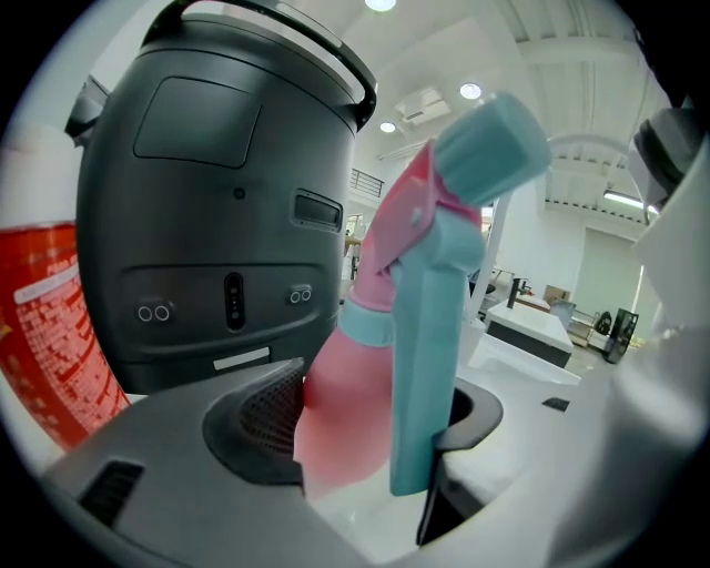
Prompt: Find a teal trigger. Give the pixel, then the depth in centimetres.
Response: x=427, y=332, 5.2 cm

